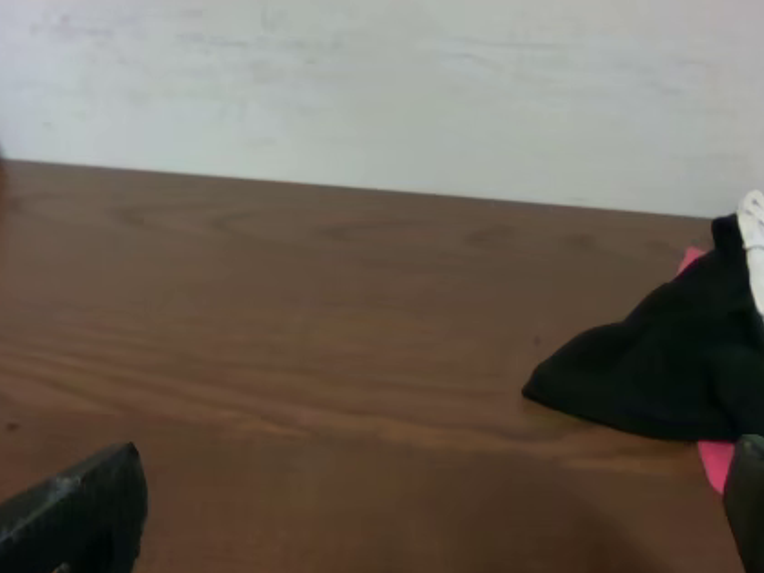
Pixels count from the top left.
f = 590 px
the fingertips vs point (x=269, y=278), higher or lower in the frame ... Lower.
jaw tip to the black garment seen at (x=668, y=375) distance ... 30.1 cm.
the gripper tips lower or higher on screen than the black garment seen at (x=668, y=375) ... Lower.
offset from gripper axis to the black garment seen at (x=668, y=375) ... 14.3 cm to the right, then 13.4 cm down.
